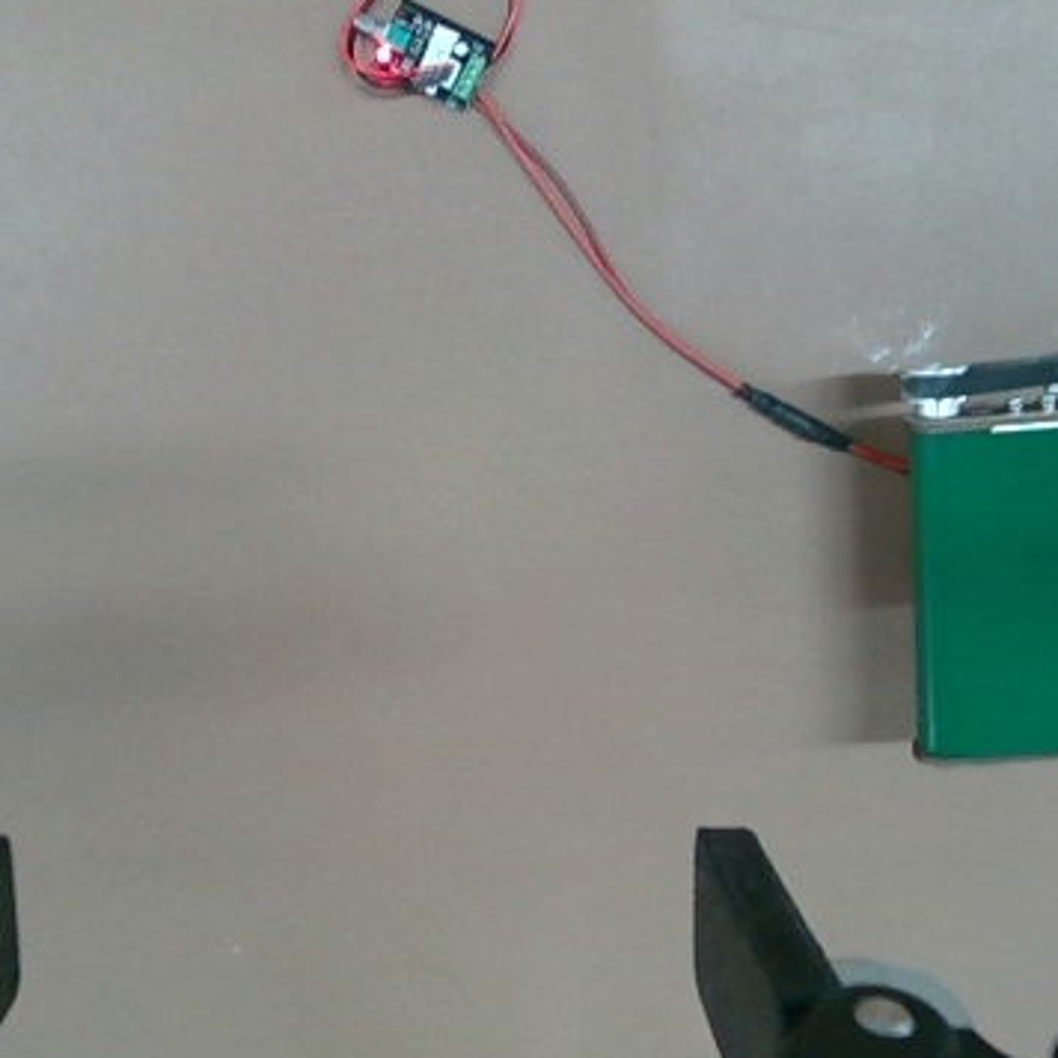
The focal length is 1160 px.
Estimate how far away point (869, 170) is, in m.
0.54
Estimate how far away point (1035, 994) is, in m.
0.60
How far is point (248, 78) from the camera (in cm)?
55.3
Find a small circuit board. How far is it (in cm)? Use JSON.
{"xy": [441, 54], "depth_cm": 53.8}
